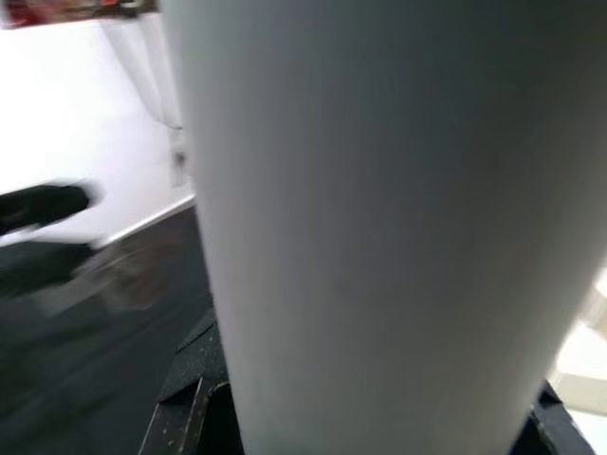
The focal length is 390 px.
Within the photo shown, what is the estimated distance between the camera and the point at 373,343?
0.049m

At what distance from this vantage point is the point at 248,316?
5.4cm

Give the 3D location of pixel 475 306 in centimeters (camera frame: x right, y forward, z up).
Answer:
(2.0, 4.5, -1.0)

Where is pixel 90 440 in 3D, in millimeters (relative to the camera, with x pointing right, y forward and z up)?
(-142, 260, -146)

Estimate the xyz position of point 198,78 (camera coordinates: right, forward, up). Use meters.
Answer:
(-0.012, 0.043, 0.016)

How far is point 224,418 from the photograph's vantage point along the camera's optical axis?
0.064 m

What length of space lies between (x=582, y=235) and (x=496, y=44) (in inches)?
0.94

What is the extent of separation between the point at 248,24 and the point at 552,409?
0.072 meters

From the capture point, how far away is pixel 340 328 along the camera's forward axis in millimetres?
49

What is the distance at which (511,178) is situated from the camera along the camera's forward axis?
0.040 metres

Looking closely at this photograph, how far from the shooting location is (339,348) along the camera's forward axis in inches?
1.99

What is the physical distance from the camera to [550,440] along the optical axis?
0.198 feet

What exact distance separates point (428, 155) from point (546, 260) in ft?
0.062

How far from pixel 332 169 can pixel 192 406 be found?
4.7 cm

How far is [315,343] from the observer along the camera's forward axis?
0.051 meters

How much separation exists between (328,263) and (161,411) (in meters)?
0.040

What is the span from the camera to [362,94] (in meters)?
0.038
